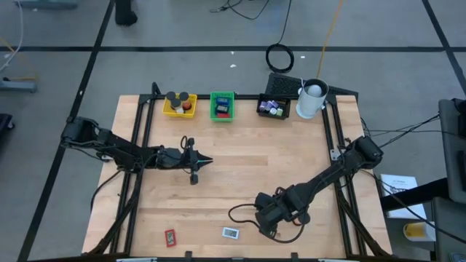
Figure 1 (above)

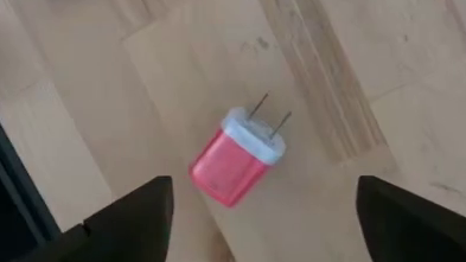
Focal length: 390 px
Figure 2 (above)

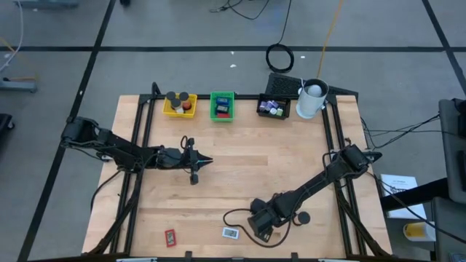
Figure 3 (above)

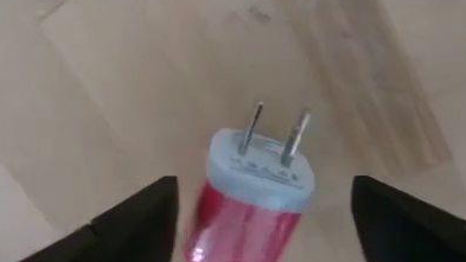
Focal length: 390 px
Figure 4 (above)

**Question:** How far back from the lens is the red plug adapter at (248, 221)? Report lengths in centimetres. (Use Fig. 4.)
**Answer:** It's roughly 9.4 cm from the lens.

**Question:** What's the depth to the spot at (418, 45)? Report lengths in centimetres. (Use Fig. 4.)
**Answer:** Looks like 10.4 cm.

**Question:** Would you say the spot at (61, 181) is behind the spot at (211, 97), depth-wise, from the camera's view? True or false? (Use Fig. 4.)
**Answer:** true

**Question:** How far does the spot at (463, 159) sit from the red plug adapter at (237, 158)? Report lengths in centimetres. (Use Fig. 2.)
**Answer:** Approximately 9.7 cm.

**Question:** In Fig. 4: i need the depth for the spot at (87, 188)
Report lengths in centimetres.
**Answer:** 13.9 cm.

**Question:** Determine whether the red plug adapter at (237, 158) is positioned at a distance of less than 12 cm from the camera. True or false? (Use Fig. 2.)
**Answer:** false

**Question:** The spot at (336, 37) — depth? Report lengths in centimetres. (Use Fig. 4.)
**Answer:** Roughly 10.7 cm.

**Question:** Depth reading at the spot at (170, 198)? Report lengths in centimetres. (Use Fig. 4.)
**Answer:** 9.5 cm, roughly.

